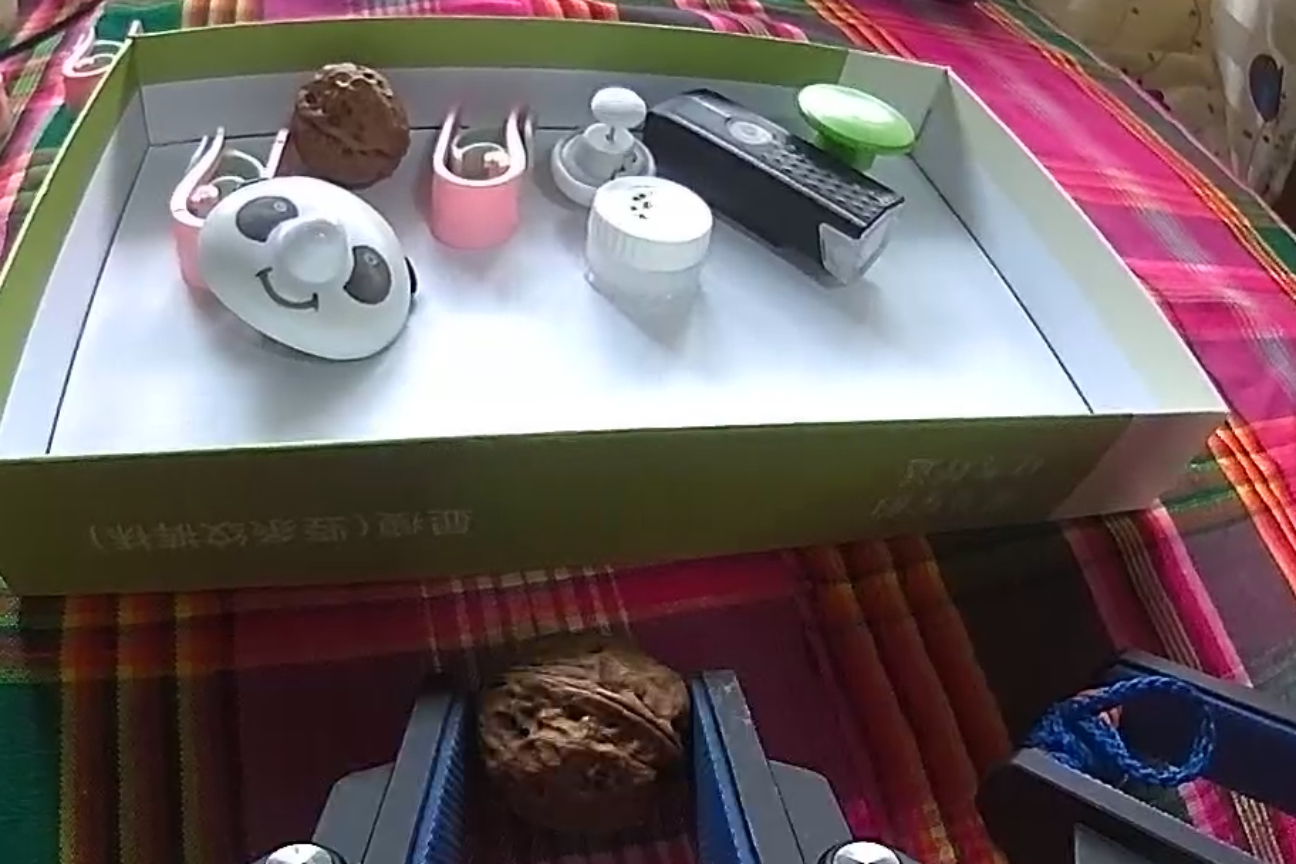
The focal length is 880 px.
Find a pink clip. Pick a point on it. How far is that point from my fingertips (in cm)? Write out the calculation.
Where the fingertips would meet: at (575, 703), depth ≈ 13.1 cm
Pink clip: at (478, 174), depth ≈ 20.3 cm
Forward = object depth - fingertip depth = 20.3 - 13.1 = 7.2 cm
Right of the fingertips ≈ -2.4 cm
Down from the fingertips ≈ -10.8 cm
Total distance = sqrt(forward^2 + right^2 + down^2) = sqrt(7.2^2 + (-2.4)^2 + (-10.8)^2) = 13.2 cm
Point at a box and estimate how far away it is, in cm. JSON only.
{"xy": [999, 373], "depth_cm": 19.7}
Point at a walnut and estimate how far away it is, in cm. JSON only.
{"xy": [580, 738], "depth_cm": 10.5}
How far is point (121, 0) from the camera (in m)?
0.278
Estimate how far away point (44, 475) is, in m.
0.105
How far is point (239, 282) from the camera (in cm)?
15.2
